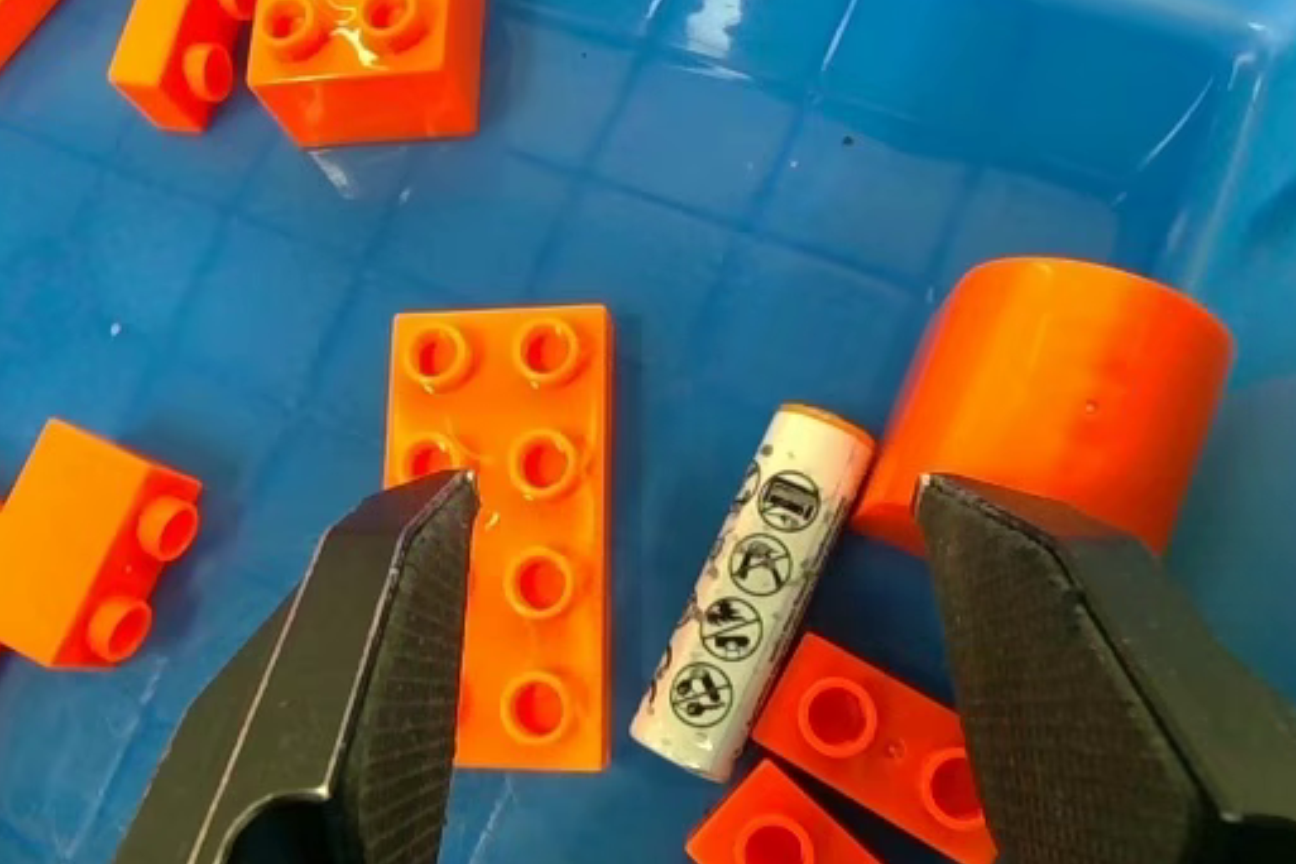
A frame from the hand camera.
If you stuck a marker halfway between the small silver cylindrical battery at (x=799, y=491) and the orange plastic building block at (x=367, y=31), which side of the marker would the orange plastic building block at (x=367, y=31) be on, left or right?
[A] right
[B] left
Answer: B
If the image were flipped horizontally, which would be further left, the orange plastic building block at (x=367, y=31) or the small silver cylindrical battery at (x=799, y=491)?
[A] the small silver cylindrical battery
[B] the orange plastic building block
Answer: A
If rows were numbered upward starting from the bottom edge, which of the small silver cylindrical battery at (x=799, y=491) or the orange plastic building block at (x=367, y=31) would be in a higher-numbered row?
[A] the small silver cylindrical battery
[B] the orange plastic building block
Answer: B
